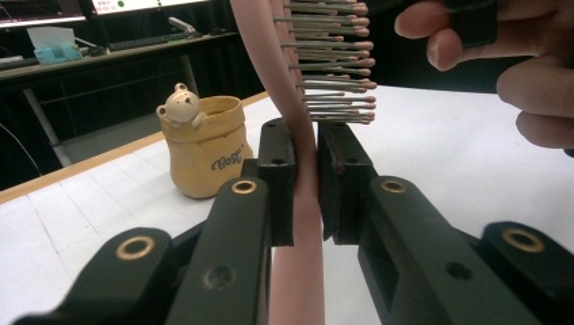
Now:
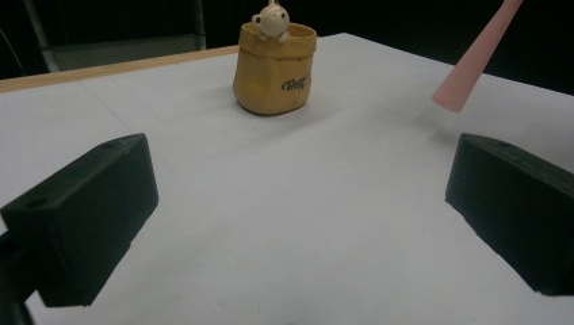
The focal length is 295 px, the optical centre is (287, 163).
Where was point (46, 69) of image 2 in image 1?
[60, 164]
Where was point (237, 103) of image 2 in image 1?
[178, 189]
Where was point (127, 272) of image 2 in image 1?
out of view
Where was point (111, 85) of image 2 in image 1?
[57, 193]
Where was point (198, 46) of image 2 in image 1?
hidden
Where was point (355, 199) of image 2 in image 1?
hidden
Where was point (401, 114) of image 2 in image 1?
hidden
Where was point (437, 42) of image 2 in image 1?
[407, 67]
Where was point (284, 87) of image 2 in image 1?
[215, 166]
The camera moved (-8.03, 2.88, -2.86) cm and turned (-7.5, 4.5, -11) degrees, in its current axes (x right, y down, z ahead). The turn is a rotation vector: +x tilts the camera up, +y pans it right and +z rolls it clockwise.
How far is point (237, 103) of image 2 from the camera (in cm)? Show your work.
Match in image 1: (178, 189)
Lens distortion: small
Corrected for the turn = (178, 189) rotated by (7.5, -4.5, 11) degrees = (151, 126)
Parallax in x = 151 − 237 = -86 px
Pixels from centre = 151 − 287 = -136 px
Depth = (focal length × move right − pixels from centre × move ahead) / parallax = (295 × (-8.03) − (-136) × (-2.86)) / (-86) = (-2368.85 − 388.96) / (-86) = -2757.81 / (-86) = 32.1 cm
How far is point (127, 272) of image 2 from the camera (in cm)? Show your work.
Match in image 1: out of view, so can't triangulate
Estimated depth ≈ 15.0 cm
